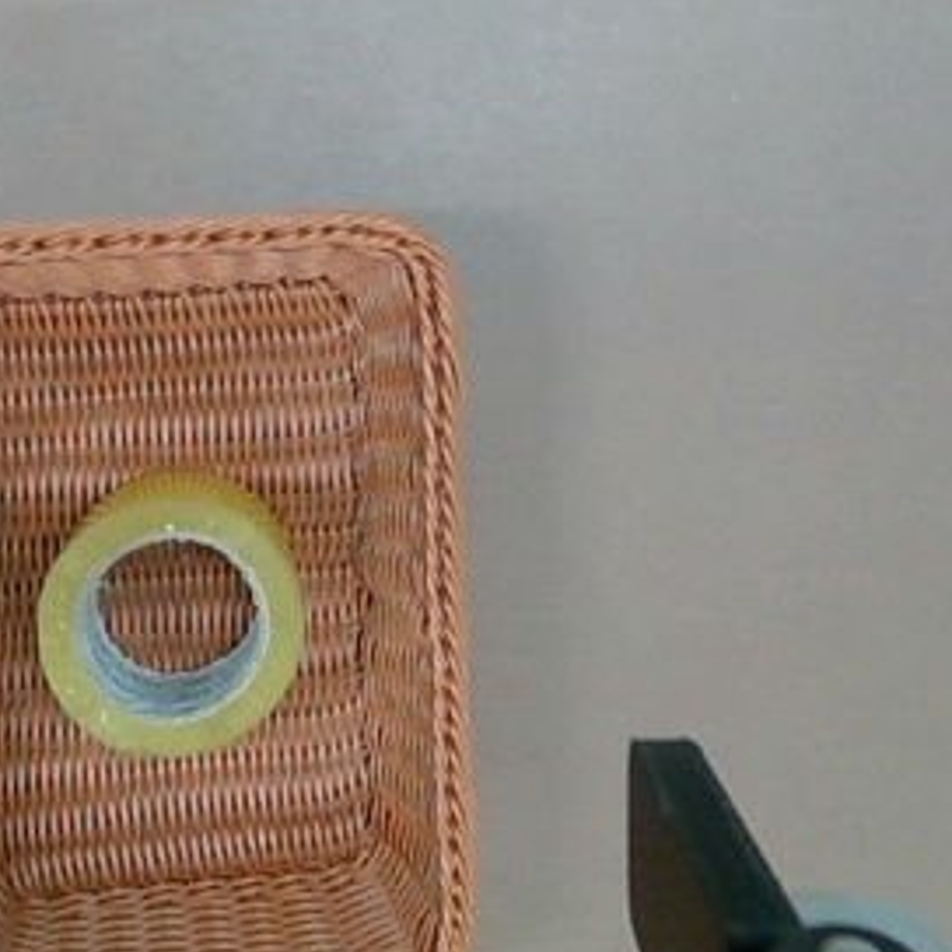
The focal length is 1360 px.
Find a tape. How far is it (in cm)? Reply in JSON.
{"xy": [145, 708], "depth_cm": 57.4}
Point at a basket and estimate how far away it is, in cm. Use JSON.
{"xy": [82, 890], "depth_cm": 60.8}
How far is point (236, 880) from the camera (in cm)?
61.1
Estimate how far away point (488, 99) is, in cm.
59.7
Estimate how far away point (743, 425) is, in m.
0.613
